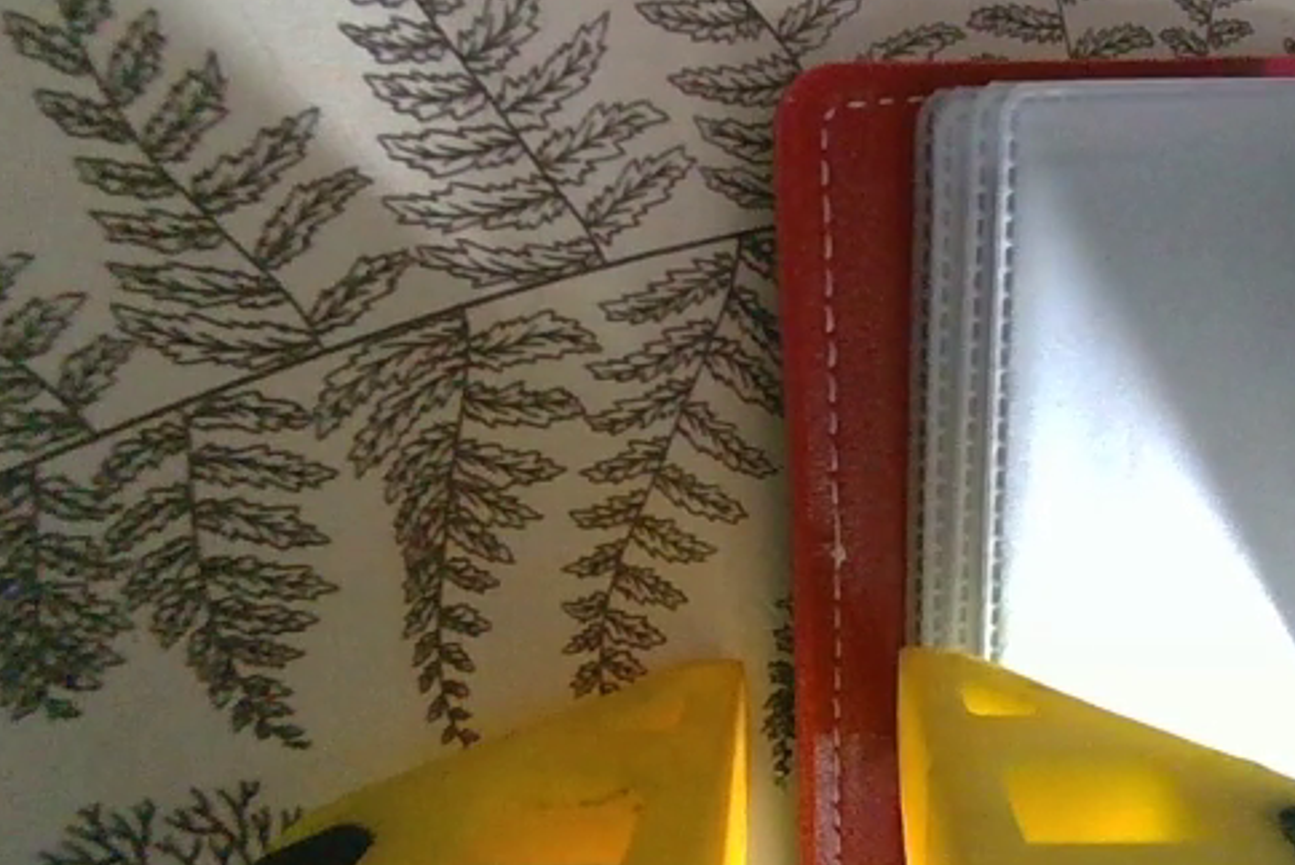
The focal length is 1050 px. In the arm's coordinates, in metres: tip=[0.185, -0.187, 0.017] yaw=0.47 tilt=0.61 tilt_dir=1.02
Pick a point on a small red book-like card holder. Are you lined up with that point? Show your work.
Small red book-like card holder: at (844, 121)
Spot straight below the gripper: (821, 703)
Offset right in the image ≈ 0.003 m
Offset up in the image ≈ 0.051 m
Image right, in the arm's axes = (cos(yaw), sin(yaw)) = (cos(0.47), sin(0.47)) = (0.892, 0.453)
Image up, in the arm's axes = (-sin(yaw), cos(yaw)) = (-0.453, 0.892)
Move = offset right * image right + offset up * image up = 0.003 * (0.892, 0.453) + 0.051 * (-0.453, 0.892) = (-0.020, 0.047) m
Target = tip + move = (0.185, -0.187) + (-0.020, 0.047) = (0.165, -0.140) m
Length of the move = sqrt((-0.020)^2 + 0.047^2) = 0.051 m
Lined up (within 0.02 m)? 0.051 >= 0.02, so no
